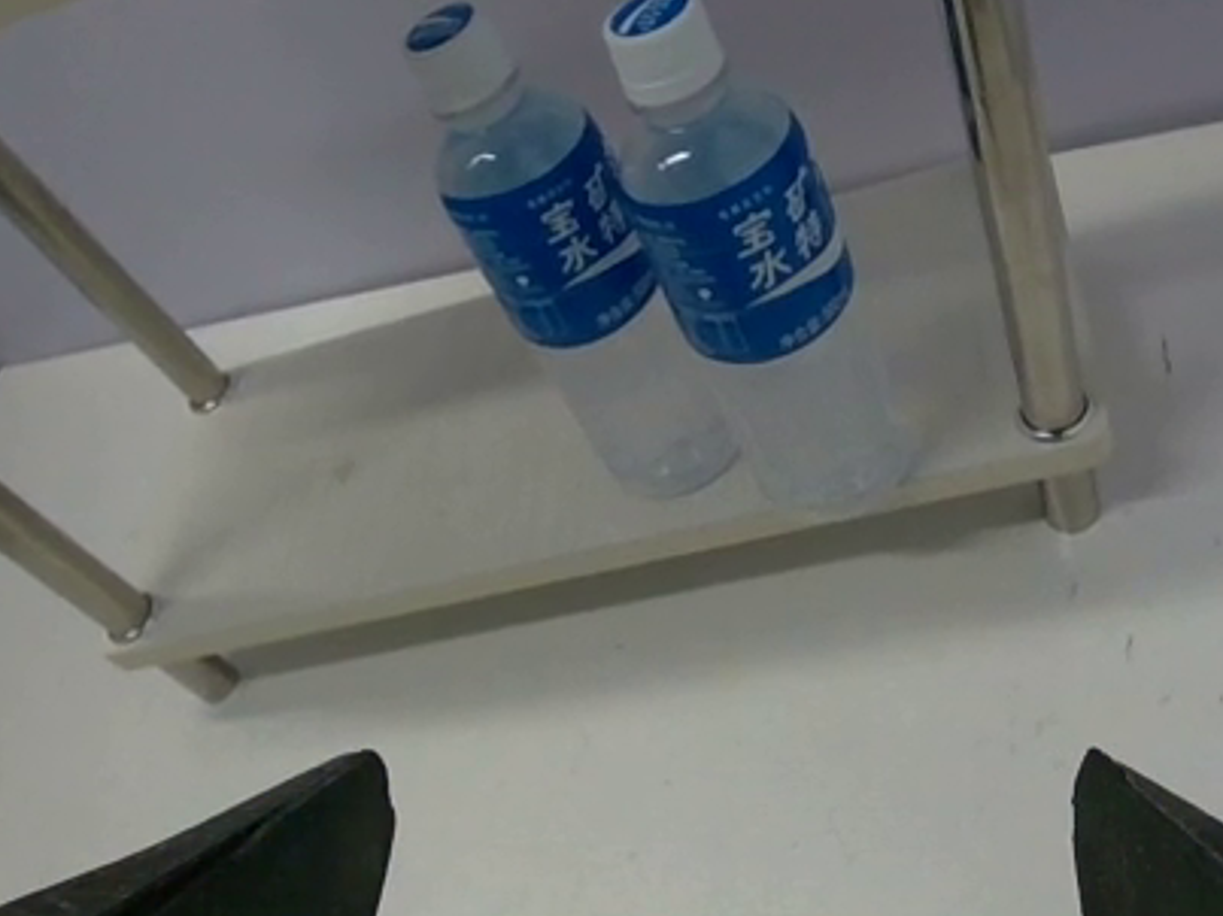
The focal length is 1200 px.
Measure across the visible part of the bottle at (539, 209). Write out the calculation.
Real size: about 20.8 cm
Endpoints: (449, 5), (667, 495)
Apparent size = sqrt((667 - 449)^2 + (495 - 5)^2) = 536 px
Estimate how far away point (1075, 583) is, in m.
0.513
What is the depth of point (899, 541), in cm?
55.5
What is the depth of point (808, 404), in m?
0.438
